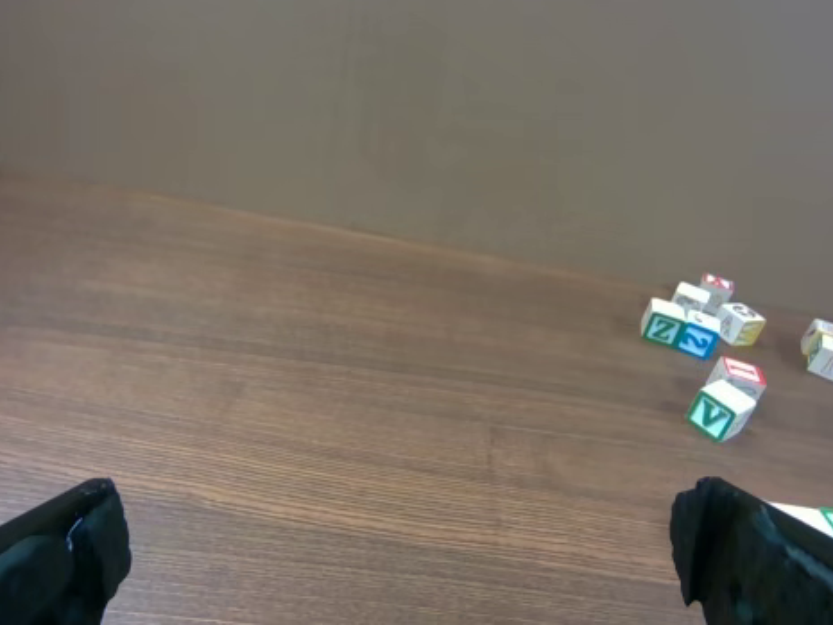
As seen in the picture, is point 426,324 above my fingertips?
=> Yes.
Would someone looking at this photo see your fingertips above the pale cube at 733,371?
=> No.
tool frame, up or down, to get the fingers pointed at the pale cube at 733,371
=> Move the gripper down.
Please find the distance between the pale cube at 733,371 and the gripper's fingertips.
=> My estimate: 44.2 cm.
